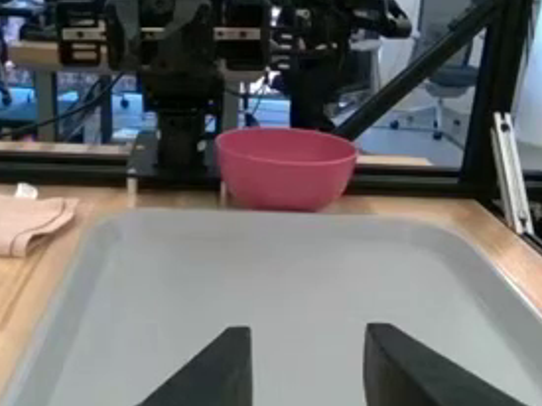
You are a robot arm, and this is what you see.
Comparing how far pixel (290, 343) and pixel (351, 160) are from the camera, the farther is pixel (351, 160).
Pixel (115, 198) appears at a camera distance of 71 centimeters.
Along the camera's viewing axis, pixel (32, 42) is 203 centimeters out.
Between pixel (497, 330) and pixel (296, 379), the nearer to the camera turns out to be pixel (296, 379).
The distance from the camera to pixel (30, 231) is 58 centimeters.
